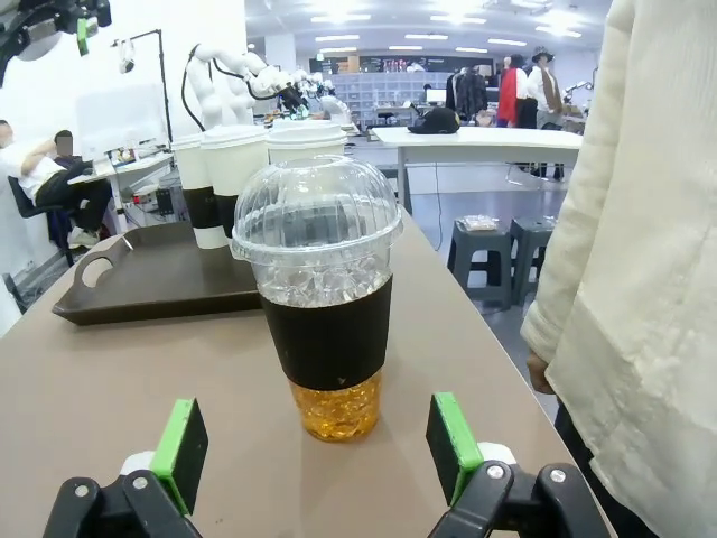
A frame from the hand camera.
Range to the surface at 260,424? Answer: Around 27.5 centimeters
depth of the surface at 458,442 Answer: Around 9.9 centimeters
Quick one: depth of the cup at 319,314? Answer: Around 20.0 centimeters
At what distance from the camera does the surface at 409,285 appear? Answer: Around 45.5 centimeters
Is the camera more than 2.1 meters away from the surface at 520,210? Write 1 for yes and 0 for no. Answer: 1
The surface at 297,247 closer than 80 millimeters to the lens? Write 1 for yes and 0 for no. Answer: 0
